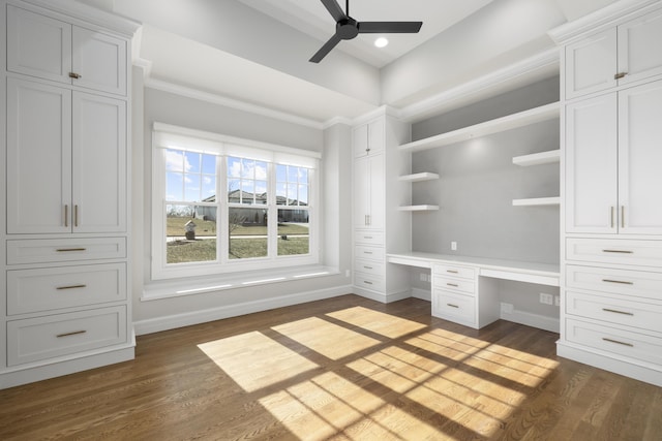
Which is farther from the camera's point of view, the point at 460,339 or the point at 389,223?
the point at 389,223

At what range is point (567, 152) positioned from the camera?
8.55ft

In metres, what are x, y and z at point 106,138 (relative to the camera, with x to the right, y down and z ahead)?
(-1.86, -0.68, 2.50)

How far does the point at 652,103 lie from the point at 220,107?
14.1ft

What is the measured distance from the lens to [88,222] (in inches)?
95.4

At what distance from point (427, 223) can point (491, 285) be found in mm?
1319

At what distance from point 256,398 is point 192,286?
6.38 feet

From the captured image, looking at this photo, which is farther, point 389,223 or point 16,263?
point 389,223

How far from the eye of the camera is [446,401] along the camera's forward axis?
2.02 metres

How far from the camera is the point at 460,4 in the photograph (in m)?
3.18

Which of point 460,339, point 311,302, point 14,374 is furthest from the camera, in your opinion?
point 311,302

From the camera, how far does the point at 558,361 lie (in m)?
2.55

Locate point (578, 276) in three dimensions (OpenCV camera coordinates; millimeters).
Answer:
(2096, 473, 2555)

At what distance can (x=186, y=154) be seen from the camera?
3914 mm

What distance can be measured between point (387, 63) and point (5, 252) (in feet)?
14.8

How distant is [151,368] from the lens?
2.45m

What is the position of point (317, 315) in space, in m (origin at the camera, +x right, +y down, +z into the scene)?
(-0.18, 1.20, 3.82)

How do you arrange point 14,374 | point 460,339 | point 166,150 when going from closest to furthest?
point 14,374, point 460,339, point 166,150

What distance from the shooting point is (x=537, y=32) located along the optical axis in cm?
279

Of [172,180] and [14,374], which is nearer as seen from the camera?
[14,374]

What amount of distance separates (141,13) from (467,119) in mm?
3811

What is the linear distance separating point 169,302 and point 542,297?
13.5 ft

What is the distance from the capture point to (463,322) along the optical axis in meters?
3.50
